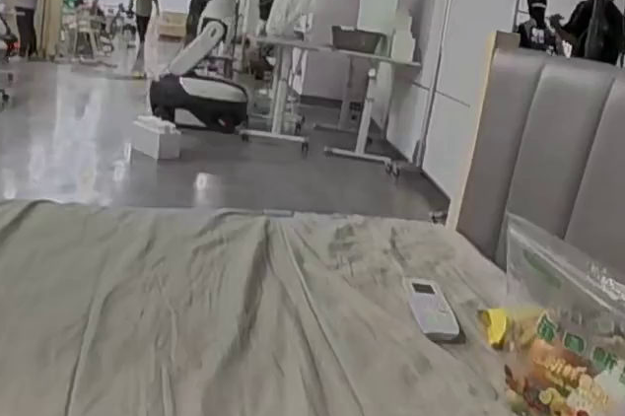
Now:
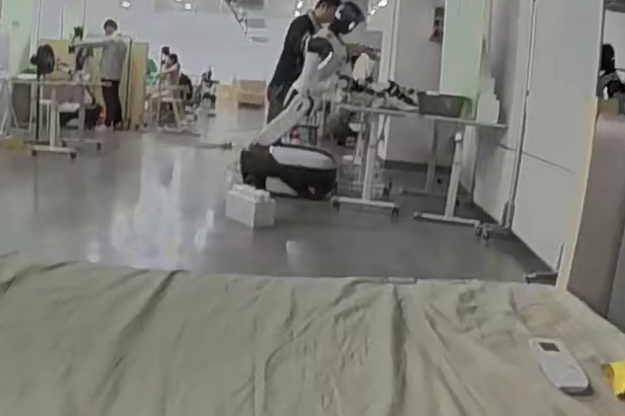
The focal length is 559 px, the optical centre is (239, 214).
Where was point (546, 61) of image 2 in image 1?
[463, 1]
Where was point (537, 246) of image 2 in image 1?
[446, 186]
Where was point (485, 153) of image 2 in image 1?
[400, 90]
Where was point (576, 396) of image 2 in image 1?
[444, 344]
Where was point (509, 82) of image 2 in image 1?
[426, 20]
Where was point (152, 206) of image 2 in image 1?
[67, 139]
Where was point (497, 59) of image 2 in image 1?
out of view
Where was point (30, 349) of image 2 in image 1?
out of view
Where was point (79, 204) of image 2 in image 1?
out of view
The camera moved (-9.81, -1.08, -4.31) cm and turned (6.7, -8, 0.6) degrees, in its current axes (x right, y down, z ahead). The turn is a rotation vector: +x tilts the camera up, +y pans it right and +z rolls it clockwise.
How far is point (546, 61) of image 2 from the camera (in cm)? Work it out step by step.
Match in image 1: (463, 1)
Lens distortion: too large to triangulate
Estimated depth ≈ 277.8 cm
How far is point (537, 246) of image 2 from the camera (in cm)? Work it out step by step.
Match in image 1: (446, 186)
Lens distortion: too large to triangulate
Estimated depth ≈ 280.2 cm
